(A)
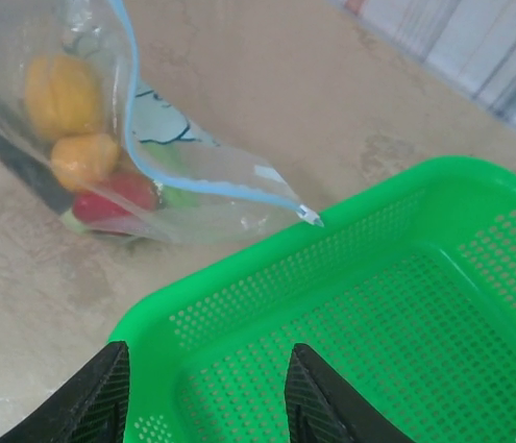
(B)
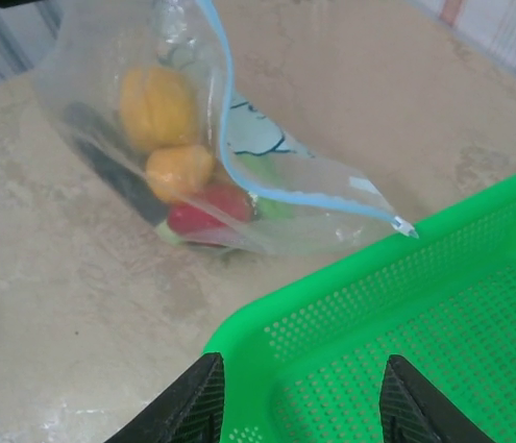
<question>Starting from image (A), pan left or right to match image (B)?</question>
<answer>Left</answer>
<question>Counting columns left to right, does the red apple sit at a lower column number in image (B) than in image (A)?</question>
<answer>No</answer>
